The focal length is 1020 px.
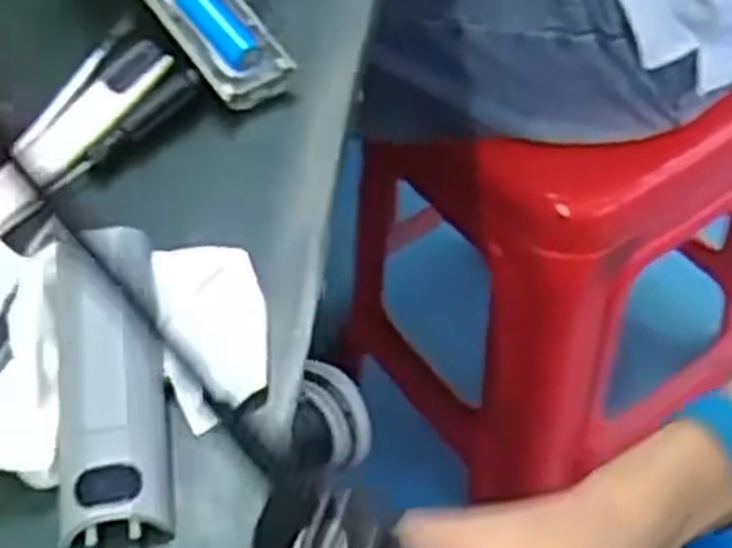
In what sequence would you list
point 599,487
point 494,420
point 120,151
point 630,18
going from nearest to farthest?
point 599,487
point 120,151
point 630,18
point 494,420

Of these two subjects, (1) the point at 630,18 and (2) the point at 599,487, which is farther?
(1) the point at 630,18

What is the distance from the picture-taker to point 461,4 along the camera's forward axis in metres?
0.723

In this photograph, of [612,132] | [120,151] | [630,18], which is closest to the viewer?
[120,151]

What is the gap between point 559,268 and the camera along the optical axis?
2.670ft

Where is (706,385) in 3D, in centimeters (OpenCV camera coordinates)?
(33.6, 11.0, 102.5)

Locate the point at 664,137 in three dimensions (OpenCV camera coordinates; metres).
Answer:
(0.234, -0.107, 0.810)

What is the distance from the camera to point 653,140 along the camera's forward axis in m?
0.813

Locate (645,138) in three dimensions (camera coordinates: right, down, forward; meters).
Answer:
(0.219, -0.106, 0.811)

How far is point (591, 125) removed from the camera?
79.7cm

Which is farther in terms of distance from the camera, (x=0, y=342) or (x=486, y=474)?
(x=486, y=474)

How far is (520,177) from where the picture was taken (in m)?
0.810

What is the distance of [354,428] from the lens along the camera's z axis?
67.3 centimetres

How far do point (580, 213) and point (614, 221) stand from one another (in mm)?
27

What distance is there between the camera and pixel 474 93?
2.475ft

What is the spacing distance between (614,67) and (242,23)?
380 millimetres

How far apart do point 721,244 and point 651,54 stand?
0.466m

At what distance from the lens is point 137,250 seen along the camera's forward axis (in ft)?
1.142

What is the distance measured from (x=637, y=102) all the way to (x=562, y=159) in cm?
8.4

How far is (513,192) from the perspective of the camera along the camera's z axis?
80.7 cm

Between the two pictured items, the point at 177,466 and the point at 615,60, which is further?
the point at 615,60

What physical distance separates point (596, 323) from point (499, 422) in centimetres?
14.8
